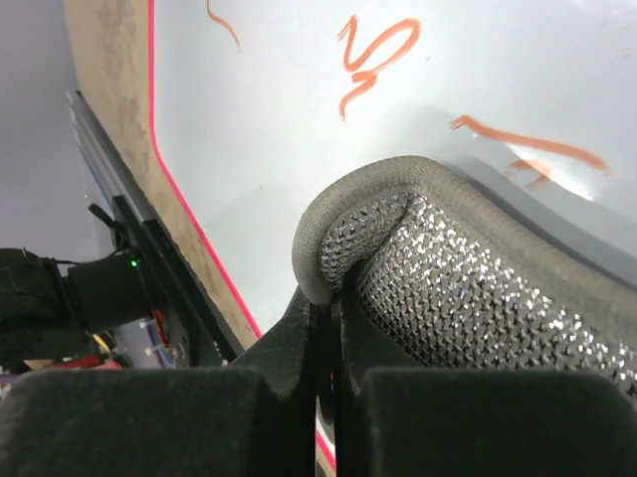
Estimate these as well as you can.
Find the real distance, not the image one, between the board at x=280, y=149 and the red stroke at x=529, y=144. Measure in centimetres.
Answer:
10.1
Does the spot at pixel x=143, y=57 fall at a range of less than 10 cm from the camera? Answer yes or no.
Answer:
No.
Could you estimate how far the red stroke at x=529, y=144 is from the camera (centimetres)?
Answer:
8.7
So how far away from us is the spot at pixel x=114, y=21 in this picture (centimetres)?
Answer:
31.5
